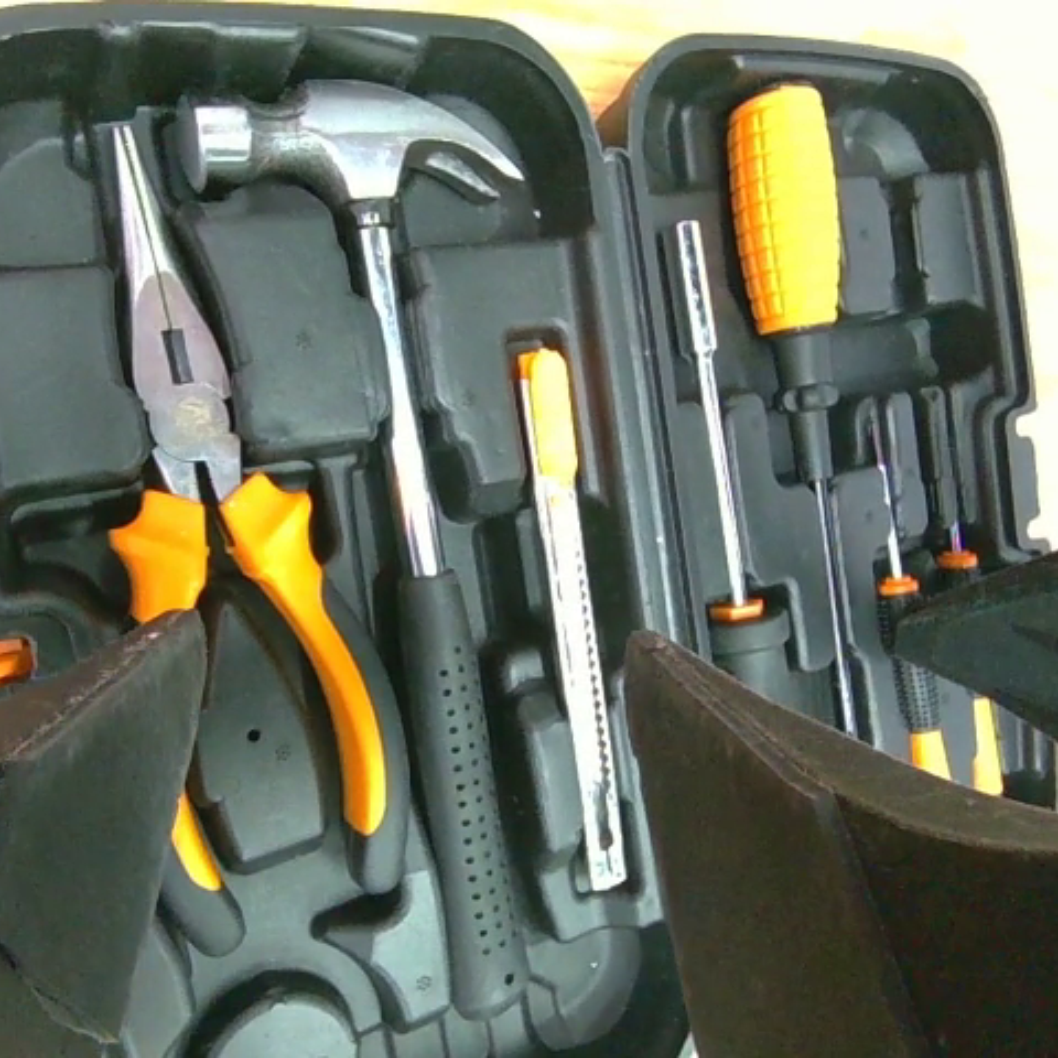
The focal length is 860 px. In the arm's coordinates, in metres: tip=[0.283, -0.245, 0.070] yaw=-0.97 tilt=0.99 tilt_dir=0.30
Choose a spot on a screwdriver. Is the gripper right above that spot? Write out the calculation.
Screwdriver: at (781, 142)
Going straight down, the gripper lands at: (345, 631)
Offset right in the image ≈ 0.114 m
Offset up in the image ≈ 0.127 m
Image right, in the arm's axes = (cos(yaw), sin(yaw)) = (cos(-0.97), sin(-0.97)) = (0.565, -0.825)
Image up, in the arm's axes = (-sin(yaw), cos(yaw)) = (0.825, 0.565)
Move = offset right × image right + offset up × image up = 0.114 × (0.565, -0.825) + 0.127 × (0.825, 0.565) = (0.169, -0.022) m
Goal = tip + move = (0.283, -0.245) + (0.169, -0.022) = (0.452, -0.267) m
Length of the move = √(0.169² + (-0.022)²) = 0.170 m
Lined up (within 0.02 m)? 0.170 ≥ 0.02, so no
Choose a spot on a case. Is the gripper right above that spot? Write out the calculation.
Case: at (36, 441)
Going straight down, the gripper lands at: (345, 631)
Offset right in the image ≈ -0.061 m
Offset up in the image ≈ 0.033 m
Image right, in the arm's axes = (cos(yaw), sin(yaw)) = (cos(-0.97), sin(-0.97)) = (0.565, -0.825)
Image up, in the arm's axes = (-sin(yaw), cos(yaw)) = (0.825, 0.565)
Move = offset right × image right + offset up × image up = -0.061 × (0.565, -0.825) + 0.033 × (0.825, 0.565) = (-0.007, 0.069) m
Goal = tip + move = (0.283, -0.245) + (-0.007, 0.069) = (0.276, -0.176) m
Length of the move = √((-0.007)² + 0.069²) = 0.069 m
Lined up (within 0.02 m)? 0.069 ≥ 0.02, so no
